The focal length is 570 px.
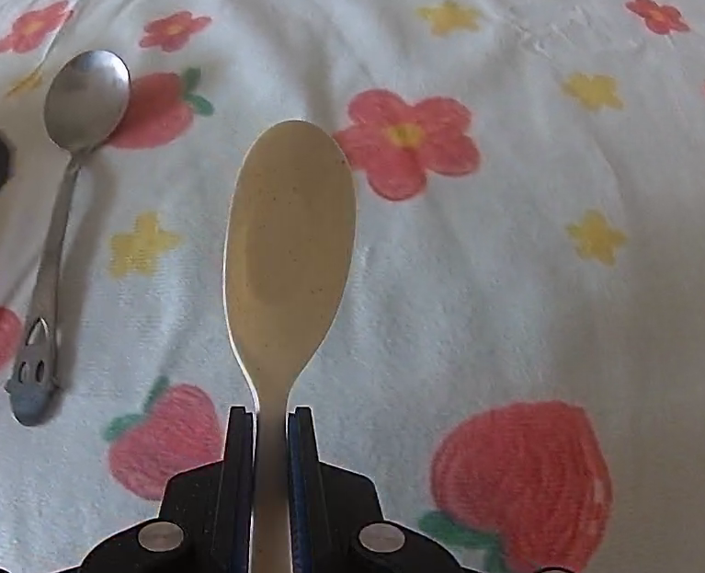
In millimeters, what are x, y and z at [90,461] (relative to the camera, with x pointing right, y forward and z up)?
(-73, 142, -50)

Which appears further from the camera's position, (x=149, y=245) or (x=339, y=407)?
(x=149, y=245)

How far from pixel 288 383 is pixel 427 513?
4.8 cm

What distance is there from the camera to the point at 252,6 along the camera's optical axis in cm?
25.2

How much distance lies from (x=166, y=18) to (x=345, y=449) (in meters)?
0.231

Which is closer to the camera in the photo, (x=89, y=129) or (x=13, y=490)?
(x=13, y=490)

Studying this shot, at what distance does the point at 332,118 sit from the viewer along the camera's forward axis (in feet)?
0.669

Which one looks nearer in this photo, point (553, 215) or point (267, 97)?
point (553, 215)

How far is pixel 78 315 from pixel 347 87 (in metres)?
0.131

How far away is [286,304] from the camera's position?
0.422 feet

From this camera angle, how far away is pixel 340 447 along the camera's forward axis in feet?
0.465

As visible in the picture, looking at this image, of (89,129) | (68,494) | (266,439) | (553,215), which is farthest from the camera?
(89,129)

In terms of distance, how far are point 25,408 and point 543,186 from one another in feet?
0.597

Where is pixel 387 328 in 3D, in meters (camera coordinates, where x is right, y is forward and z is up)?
(0.010, 0.158, -0.012)

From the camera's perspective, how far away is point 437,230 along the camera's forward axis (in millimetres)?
175

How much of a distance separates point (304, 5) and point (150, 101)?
0.293 feet

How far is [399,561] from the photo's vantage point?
74 mm

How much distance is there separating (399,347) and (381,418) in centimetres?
2.1

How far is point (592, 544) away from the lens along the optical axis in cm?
12.3

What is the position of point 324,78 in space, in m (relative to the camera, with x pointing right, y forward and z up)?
(-0.009, 0.217, 0.083)

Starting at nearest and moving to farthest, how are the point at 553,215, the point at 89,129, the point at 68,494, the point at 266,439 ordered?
the point at 266,439 < the point at 68,494 < the point at 553,215 < the point at 89,129

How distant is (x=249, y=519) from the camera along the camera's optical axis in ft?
0.277

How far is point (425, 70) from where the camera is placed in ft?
0.707
